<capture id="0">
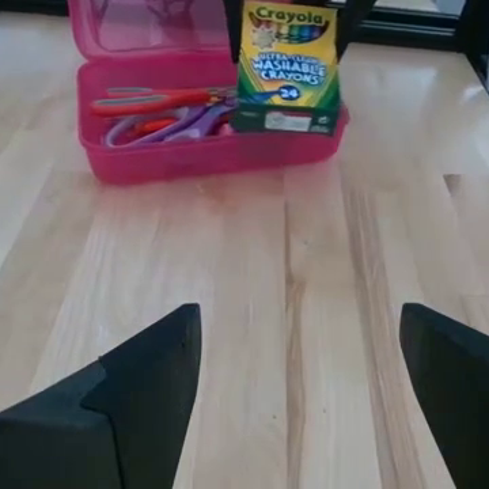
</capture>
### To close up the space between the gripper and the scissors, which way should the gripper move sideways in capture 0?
Left.

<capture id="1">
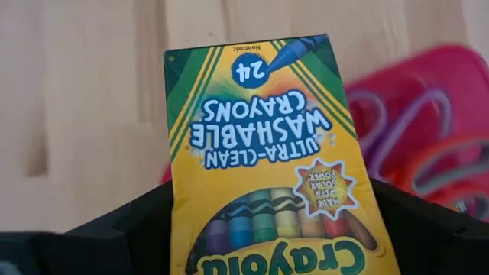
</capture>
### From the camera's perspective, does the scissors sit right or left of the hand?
Right.

